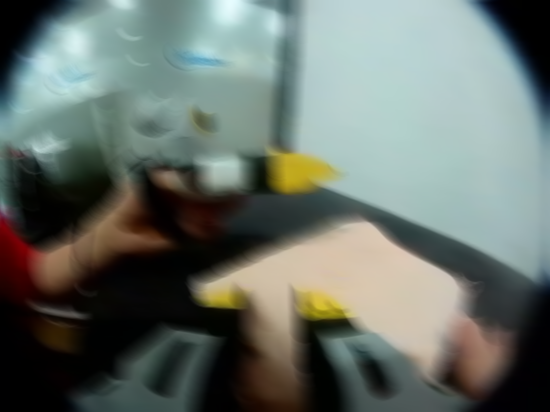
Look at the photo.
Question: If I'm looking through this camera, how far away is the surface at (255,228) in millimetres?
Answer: 306 millimeters

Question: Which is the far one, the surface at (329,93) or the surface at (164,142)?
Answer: the surface at (329,93)

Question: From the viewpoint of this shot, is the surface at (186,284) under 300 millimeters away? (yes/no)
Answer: yes

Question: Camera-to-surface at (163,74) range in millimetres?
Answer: 490 millimeters

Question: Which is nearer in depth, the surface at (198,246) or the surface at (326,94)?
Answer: the surface at (198,246)

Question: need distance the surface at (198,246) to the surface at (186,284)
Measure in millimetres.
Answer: 79 millimeters

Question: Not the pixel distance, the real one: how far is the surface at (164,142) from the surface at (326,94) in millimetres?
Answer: 688 millimeters

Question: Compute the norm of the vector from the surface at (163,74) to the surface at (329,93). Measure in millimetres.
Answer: 688 millimeters

